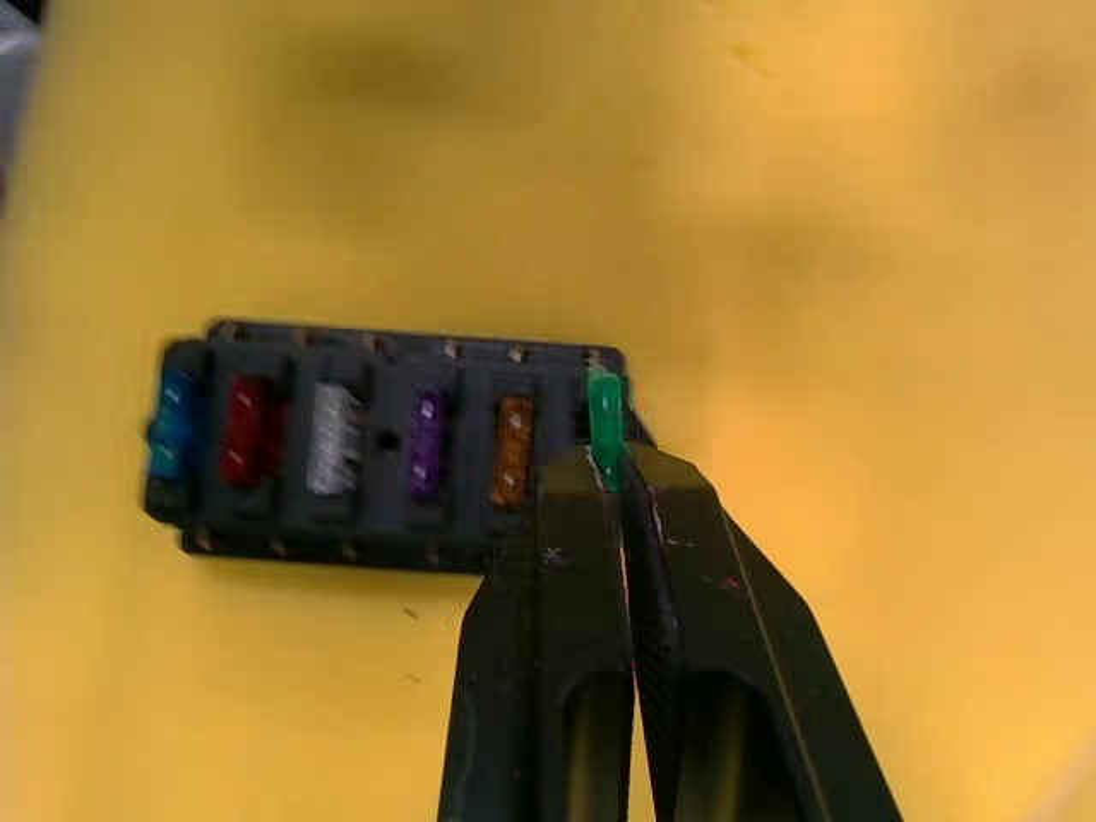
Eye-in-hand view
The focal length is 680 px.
If you cut the photo vertically between the green fuse at 603,384 and the blue fuse at 173,432, would the blue fuse at 173,432 be on the right-hand piece?
Answer:
No.
If a printed copy of the photo were rotated by 180 degrees once, where would the blue fuse at 173,432 be, right or left?
Answer:
Right.
